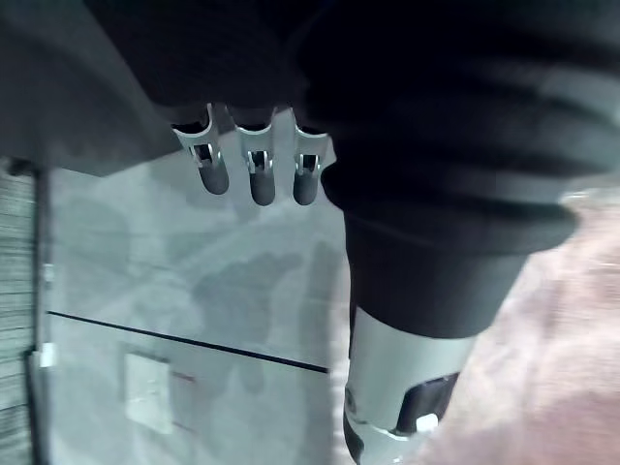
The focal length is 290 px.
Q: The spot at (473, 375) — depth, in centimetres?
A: 20.8 cm.
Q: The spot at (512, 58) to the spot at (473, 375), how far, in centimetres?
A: 22.3 cm.
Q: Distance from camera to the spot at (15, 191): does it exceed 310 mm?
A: Yep.
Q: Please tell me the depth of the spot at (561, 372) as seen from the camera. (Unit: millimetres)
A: 188 mm.
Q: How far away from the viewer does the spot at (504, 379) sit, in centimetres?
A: 20.0 cm.
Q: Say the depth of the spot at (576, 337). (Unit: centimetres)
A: 18.8 cm.
